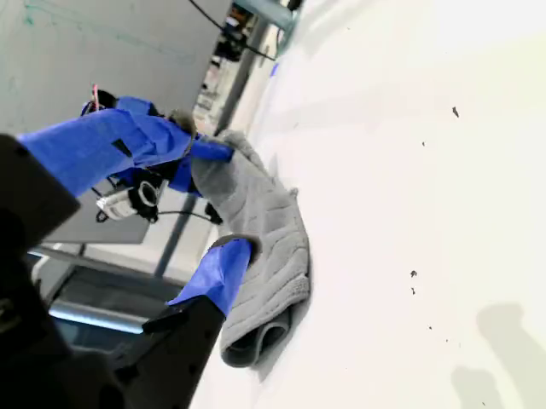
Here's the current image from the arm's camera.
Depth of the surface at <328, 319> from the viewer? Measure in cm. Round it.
~26 cm
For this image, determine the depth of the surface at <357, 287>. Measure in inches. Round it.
~10 in
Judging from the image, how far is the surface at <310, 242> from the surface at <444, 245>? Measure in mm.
~148 mm
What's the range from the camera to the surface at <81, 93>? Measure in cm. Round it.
~71 cm
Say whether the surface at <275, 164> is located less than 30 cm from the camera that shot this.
nope
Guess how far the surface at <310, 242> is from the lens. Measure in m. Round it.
~0.33 m
